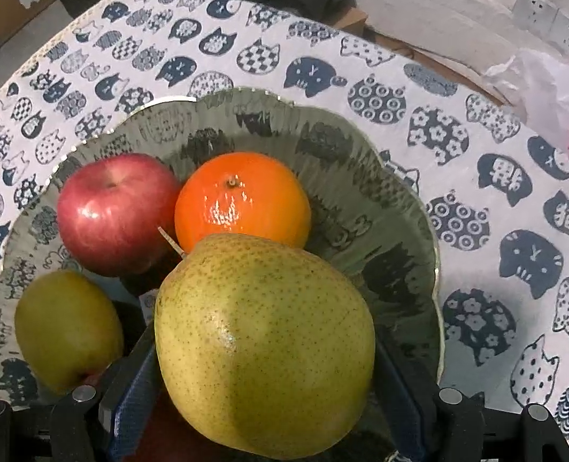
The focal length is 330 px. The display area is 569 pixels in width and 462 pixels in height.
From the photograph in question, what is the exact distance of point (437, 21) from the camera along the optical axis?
0.583 metres

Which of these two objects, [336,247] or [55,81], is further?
[55,81]

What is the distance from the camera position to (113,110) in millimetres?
263

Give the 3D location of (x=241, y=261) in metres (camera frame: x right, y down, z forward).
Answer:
(-0.011, 0.008, 0.086)

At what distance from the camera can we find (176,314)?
82 mm

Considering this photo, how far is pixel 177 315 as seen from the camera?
82 millimetres

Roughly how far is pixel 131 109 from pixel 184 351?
10.06 inches

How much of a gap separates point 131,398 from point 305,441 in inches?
1.92

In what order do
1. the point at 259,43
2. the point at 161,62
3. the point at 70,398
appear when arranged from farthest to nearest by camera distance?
the point at 161,62
the point at 259,43
the point at 70,398

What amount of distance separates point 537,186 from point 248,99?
187 millimetres

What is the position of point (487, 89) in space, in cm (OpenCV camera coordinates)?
(48.4, -33.7, 62.1)

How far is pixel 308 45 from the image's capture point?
23.0 centimetres

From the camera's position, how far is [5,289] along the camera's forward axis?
15.3cm

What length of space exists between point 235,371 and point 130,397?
3.0 centimetres

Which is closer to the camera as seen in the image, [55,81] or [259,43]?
[259,43]

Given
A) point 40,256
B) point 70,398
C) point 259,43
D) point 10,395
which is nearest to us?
point 70,398

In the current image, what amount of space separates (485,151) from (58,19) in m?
2.129

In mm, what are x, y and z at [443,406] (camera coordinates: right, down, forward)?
(41, 43, 67)

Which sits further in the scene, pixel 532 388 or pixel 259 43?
pixel 259 43

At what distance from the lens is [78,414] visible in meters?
0.059

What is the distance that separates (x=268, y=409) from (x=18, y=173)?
32.9 cm

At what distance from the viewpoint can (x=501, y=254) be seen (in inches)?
5.92

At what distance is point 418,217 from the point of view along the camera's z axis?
5.03 inches
